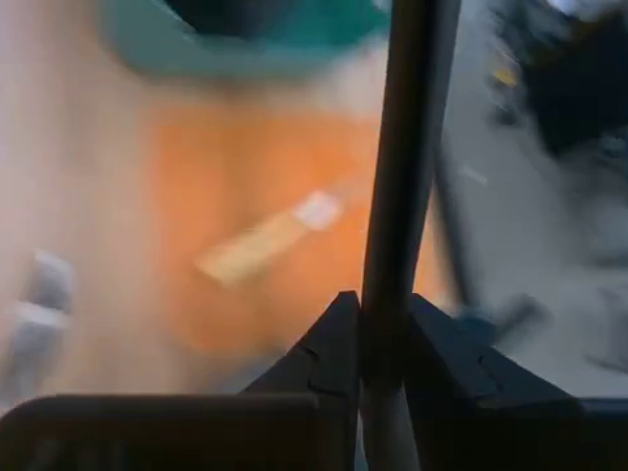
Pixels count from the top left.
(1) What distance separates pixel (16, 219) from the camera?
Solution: 323 millimetres
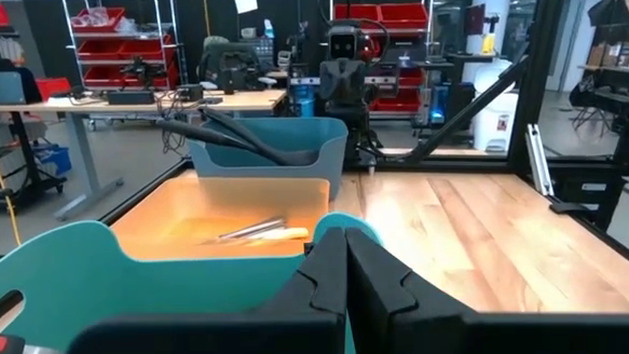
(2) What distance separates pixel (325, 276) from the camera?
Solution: 72 millimetres
